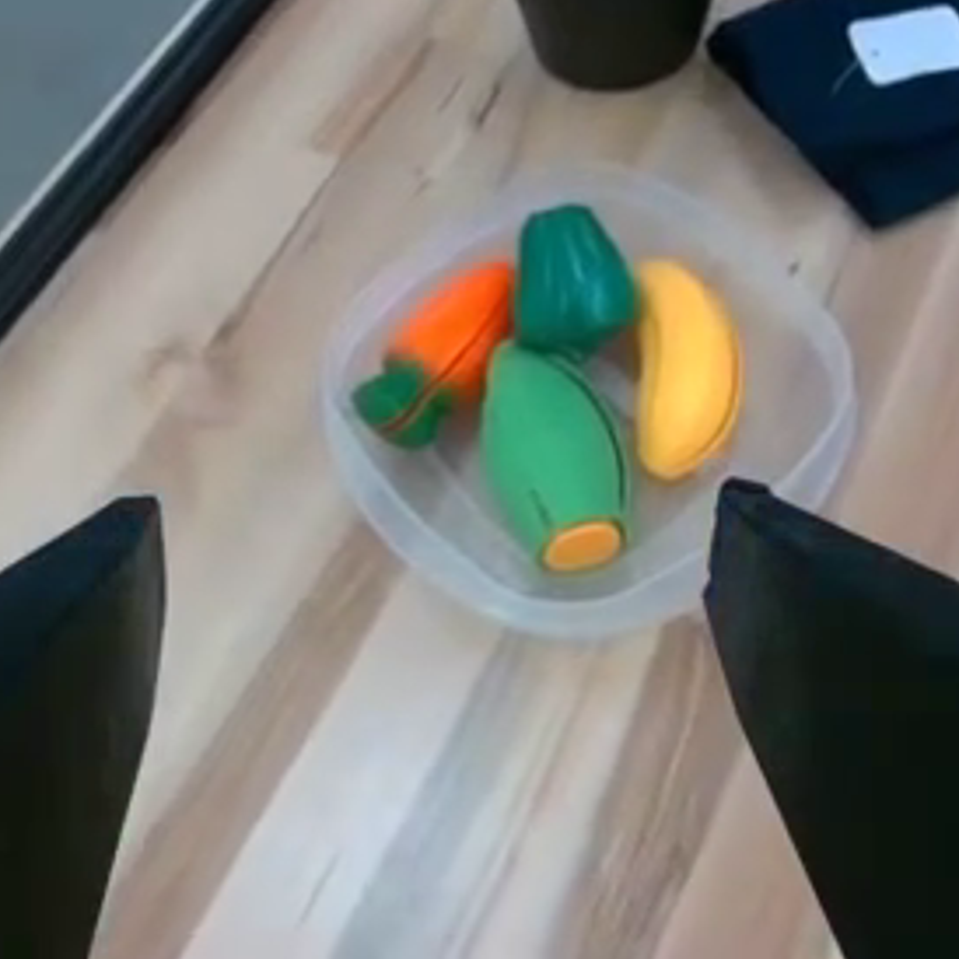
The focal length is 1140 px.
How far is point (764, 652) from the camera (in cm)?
9.2
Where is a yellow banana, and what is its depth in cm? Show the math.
Pixel: (687, 369)
Opposite edges: (638, 371), (740, 371)
Span in the image = 740 - 638 = 102 px
Real span: about 3.7 cm
Distance from the camera = focal length * real span / span in the image = 1140 * 3.7 / 102 = 41.4 cm
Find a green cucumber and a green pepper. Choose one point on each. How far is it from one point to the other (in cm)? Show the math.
Green cucumber: pixel (554, 446), depth: about 39.7 cm
Green pepper: pixel (575, 271), depth: about 42.2 cm
Gap in the image plane: about 6.4 cm
Depth gap = 42.2 - 39.7 = 2.5 cm
Straight-line distance = sqrt(gap in the image plane^2 + depth gap^2) = sqrt(6.4^2 + 2.5^2) = 6.9 cm
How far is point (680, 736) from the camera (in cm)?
38.2
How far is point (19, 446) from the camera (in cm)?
50.2
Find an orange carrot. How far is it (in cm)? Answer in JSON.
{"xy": [449, 341], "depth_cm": 43.8}
